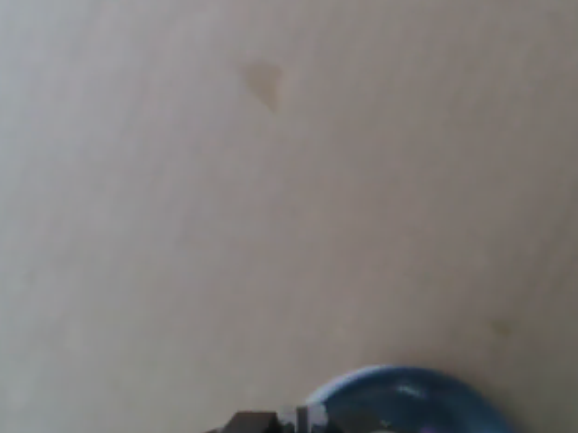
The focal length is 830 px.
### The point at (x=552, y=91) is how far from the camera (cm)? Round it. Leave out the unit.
29

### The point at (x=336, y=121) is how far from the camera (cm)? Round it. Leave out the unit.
29

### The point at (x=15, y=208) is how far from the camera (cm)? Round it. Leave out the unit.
30

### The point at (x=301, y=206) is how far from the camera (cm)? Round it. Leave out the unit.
30

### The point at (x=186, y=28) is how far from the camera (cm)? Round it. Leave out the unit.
29

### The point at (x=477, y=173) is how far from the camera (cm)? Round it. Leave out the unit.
29

